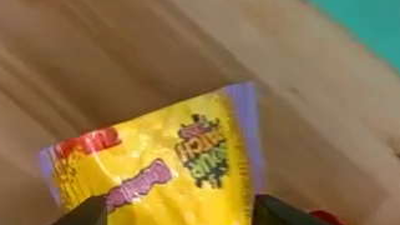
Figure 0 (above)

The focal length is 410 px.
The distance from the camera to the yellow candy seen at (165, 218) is 119 millimetres.
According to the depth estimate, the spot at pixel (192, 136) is 128 millimetres from the camera.
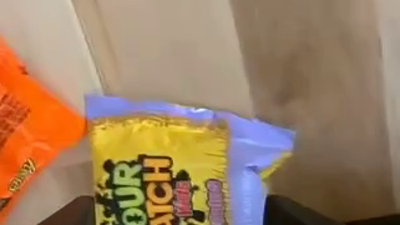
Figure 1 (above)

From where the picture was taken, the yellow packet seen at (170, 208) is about 143 millimetres away.
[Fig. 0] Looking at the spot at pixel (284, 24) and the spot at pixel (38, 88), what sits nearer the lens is the spot at pixel (38, 88).
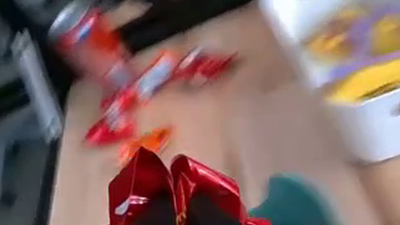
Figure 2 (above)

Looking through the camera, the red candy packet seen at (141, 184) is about 106 millimetres away.
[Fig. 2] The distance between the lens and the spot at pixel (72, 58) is 492 millimetres.
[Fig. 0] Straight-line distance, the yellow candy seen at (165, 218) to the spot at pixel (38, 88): 59 millimetres.
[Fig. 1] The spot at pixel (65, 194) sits 170 millimetres from the camera.
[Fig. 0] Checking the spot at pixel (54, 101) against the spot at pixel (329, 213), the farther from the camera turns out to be the spot at pixel (329, 213).
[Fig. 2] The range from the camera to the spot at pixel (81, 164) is 482 millimetres.
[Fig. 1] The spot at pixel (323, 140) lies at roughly 157 millimetres from the camera.
